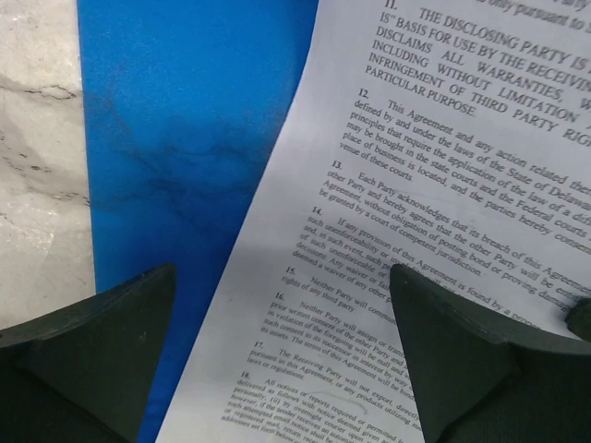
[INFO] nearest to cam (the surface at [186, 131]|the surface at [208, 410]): surface at [186, 131]
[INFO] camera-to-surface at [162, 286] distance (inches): 5.3
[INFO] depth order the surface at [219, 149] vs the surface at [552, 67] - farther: surface at [219, 149]
